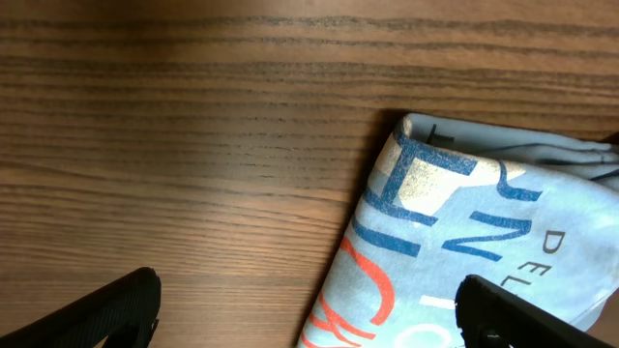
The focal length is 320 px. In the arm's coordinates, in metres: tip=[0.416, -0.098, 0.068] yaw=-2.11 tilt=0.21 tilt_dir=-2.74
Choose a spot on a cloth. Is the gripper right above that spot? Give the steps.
Cloth: at (488, 203)
Going straight down, the gripper lands at: (283, 161)
Offset right in the picture: about 0.087 m
Offset up in the picture: about -0.006 m
Picture right, in the arm's axes = (cos(yaw), sin(yaw)) = (cos(-2.11), sin(-2.11)) = (-0.513, -0.858)
Picture up, in the arm's axes = (-sin(yaw), cos(yaw)) = (0.858, -0.513)
Move = offset right * picture right + offset up * picture up = 0.087 * (-0.513, -0.858) + (-0.006) * (0.858, -0.513) = (-0.050, -0.072) m
New position = tip + move = (0.416, -0.098) + (-0.050, -0.072) = (0.366, -0.170) m
Length of the move = sqrt((-0.050)^2 + (-0.072)^2) = 0.088 m
Lined up (within 0.02 m)? 0.088 >= 0.02, so no
